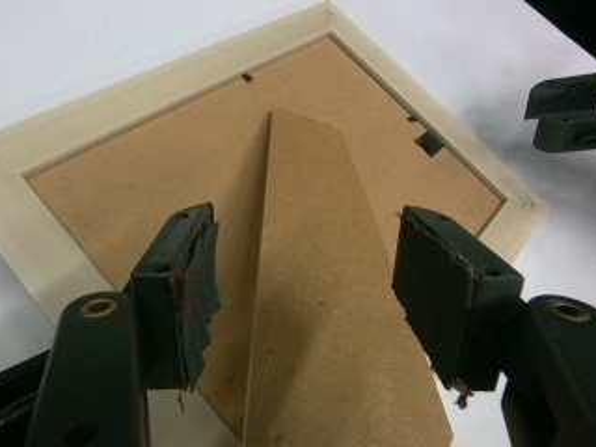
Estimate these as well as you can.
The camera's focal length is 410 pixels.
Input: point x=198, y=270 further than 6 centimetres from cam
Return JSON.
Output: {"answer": true}
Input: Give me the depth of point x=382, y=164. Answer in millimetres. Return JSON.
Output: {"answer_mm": 230}
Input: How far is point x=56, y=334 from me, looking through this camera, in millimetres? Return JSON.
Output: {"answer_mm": 61}
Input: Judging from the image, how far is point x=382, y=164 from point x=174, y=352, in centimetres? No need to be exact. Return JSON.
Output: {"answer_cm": 18}
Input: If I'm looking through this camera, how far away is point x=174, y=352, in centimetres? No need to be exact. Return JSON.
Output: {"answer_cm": 8}
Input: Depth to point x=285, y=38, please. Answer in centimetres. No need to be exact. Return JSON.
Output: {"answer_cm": 25}
